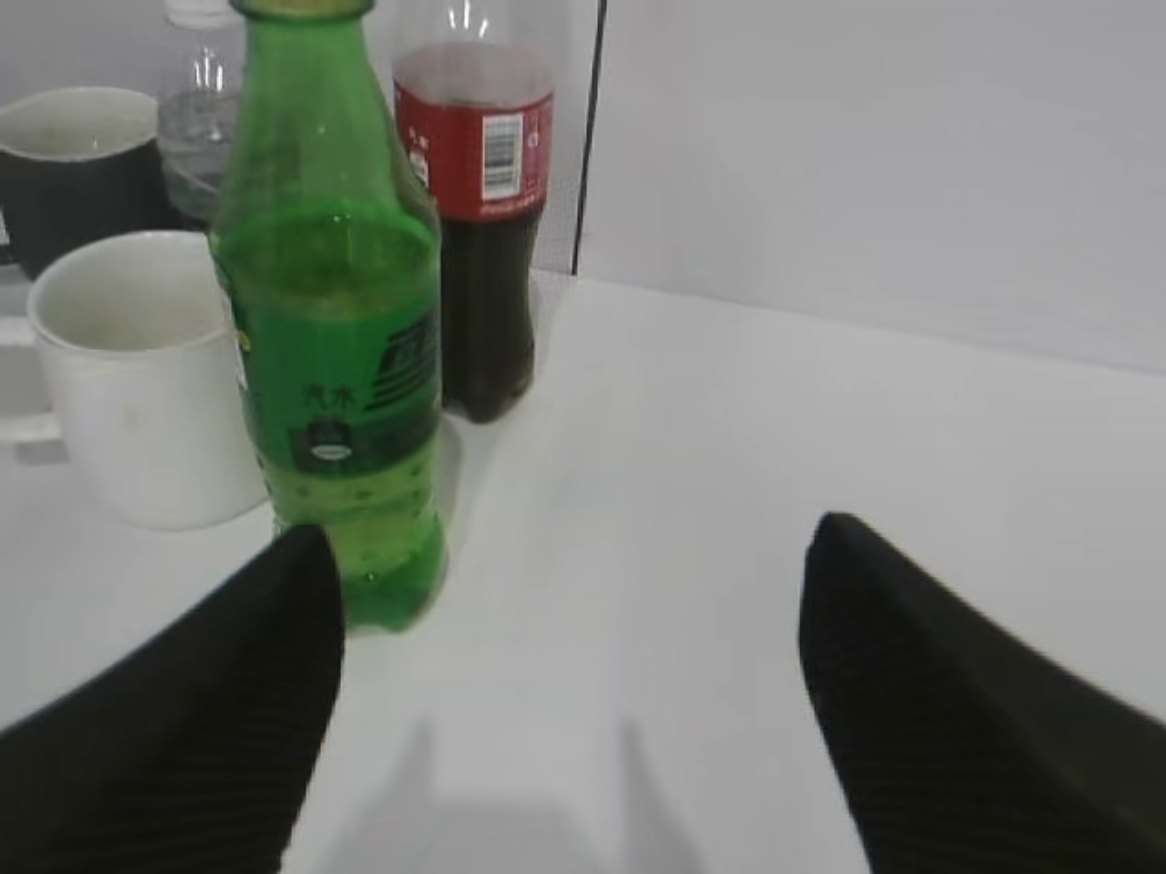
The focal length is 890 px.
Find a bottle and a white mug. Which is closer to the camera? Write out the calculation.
Bottle: pixel (325, 235), depth ≈ 19.8 cm
White mug: pixel (128, 328), depth ≈ 33.5 cm
Depths: 19.8 < 33.5
Closer: bottle
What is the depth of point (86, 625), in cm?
29.2
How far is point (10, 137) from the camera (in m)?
0.39
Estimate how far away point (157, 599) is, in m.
0.30
